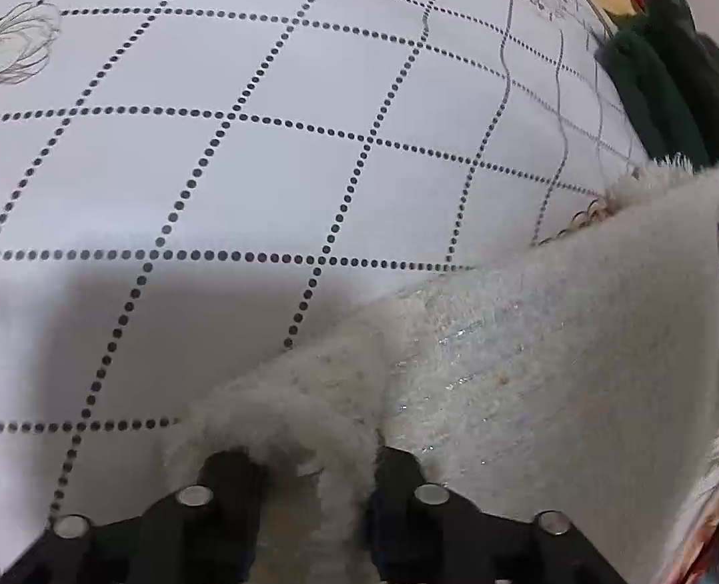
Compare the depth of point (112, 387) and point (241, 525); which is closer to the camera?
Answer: Point (241, 525)
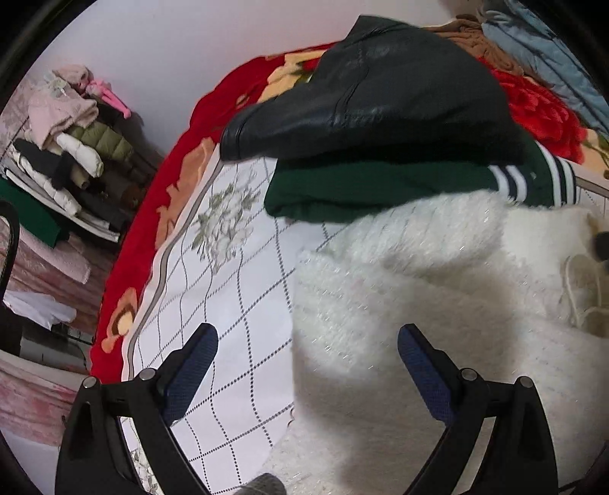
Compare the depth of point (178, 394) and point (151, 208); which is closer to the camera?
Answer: Point (178, 394)
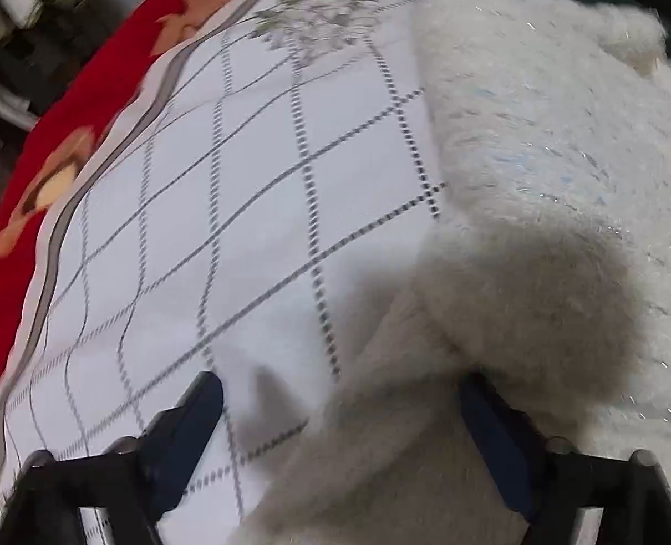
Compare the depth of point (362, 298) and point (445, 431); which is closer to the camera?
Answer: Point (445, 431)
